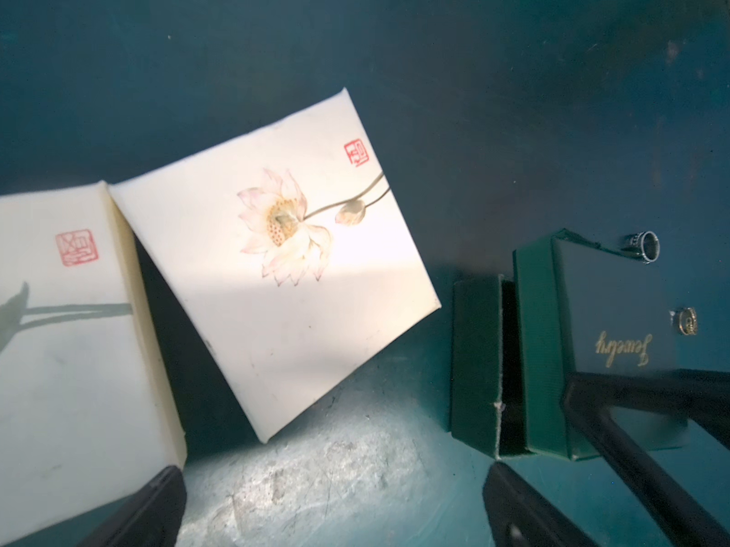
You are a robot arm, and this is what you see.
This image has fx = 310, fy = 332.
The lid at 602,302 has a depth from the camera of 5.7 in.
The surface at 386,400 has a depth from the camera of 6.1 in.
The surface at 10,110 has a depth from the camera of 4.0 in.
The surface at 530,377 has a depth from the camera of 5.5 in.
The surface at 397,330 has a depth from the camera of 4.9 in.
